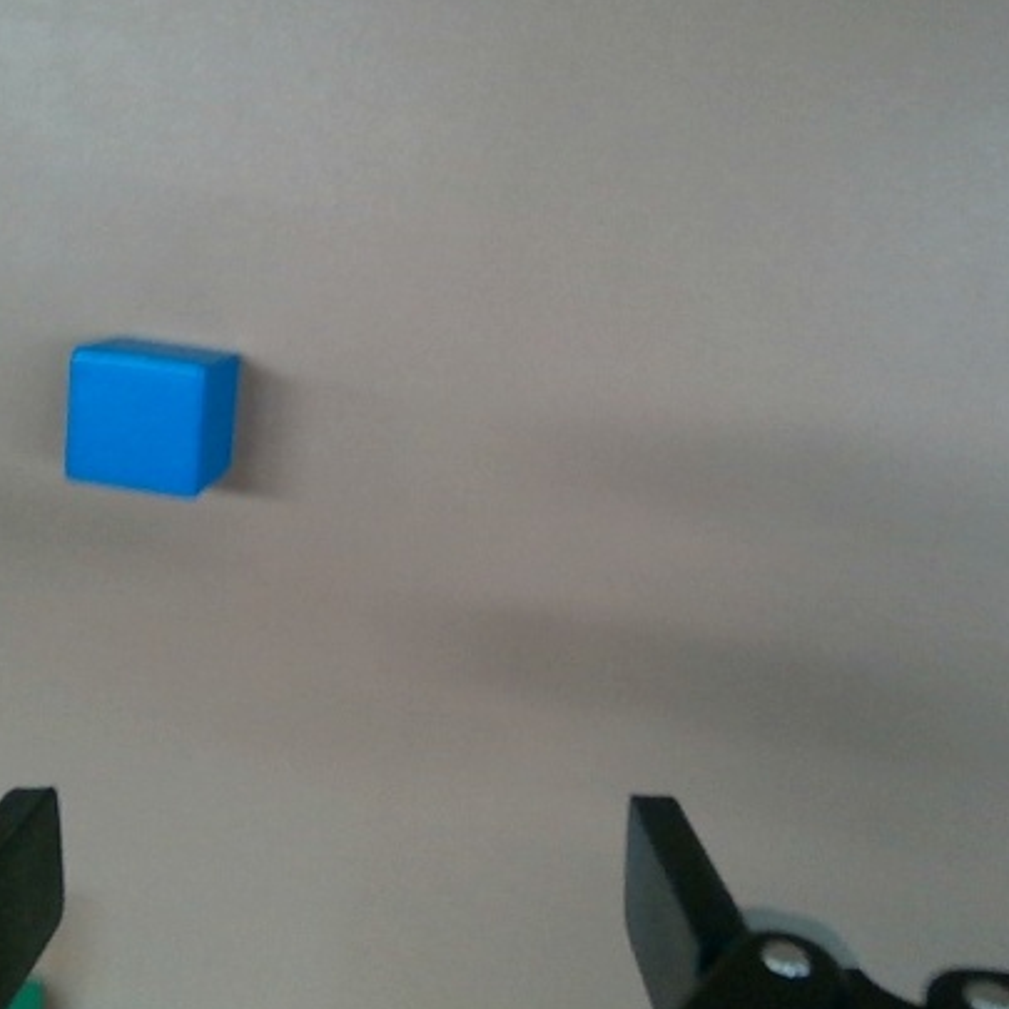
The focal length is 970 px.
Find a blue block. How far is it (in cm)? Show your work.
Position in the image: (148, 402)
Edge pixels: (69, 410), (233, 424)
Apparent size = √((233 − 69)² + (424 − 410)²) = 165 px
Physical size ≈ 6.1 cm
Depth = focal length × physical size / apparent size = 970 × 6.1 / 165 = 35.9 cm
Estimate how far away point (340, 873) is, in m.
0.440
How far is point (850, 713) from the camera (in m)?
0.404
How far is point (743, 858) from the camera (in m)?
0.423
